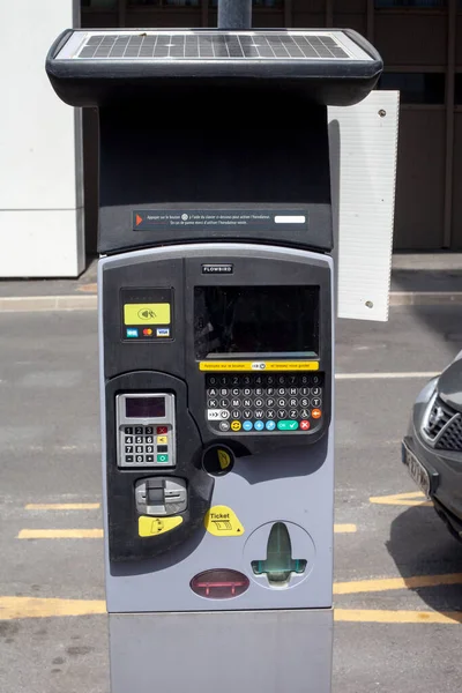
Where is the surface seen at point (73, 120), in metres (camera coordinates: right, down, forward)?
(-2.19, -3.13, 13.87)

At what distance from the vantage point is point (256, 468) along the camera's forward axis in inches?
123

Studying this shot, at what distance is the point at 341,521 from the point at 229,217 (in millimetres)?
3489

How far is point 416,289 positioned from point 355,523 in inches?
328

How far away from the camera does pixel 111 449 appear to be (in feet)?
10.2

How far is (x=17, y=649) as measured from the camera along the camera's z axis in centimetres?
464

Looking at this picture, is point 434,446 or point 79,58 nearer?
point 79,58

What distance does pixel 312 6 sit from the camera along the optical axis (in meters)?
17.8

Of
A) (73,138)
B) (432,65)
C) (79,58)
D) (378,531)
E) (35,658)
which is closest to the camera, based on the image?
(79,58)

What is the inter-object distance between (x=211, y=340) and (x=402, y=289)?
11.2m

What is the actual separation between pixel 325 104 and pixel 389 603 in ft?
9.56

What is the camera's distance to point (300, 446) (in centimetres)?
311

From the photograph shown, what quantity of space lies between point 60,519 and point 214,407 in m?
3.42

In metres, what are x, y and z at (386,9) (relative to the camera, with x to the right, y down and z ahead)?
(2.78, -6.02, 17.88)

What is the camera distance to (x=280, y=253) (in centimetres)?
300

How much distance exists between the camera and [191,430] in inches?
121

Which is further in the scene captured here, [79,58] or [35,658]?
[35,658]

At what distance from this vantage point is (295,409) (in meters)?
3.09

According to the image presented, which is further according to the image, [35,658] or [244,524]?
[35,658]

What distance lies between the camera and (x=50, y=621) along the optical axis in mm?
4918

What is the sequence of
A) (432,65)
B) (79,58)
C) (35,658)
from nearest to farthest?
(79,58) < (35,658) < (432,65)

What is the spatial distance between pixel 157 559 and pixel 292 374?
0.73 meters

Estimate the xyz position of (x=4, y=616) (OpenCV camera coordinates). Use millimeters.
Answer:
(-1127, 1340, 4969)
